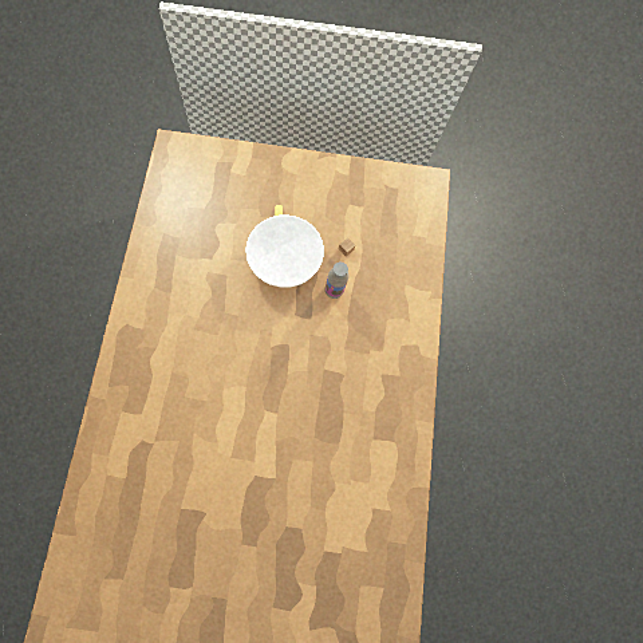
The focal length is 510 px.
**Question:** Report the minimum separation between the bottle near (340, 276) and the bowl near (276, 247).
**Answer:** 1.0 in

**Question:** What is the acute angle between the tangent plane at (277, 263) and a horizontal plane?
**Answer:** 1 deg

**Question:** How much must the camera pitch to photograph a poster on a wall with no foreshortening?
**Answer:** 73 deg

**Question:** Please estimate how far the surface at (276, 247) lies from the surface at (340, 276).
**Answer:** 8.2 in

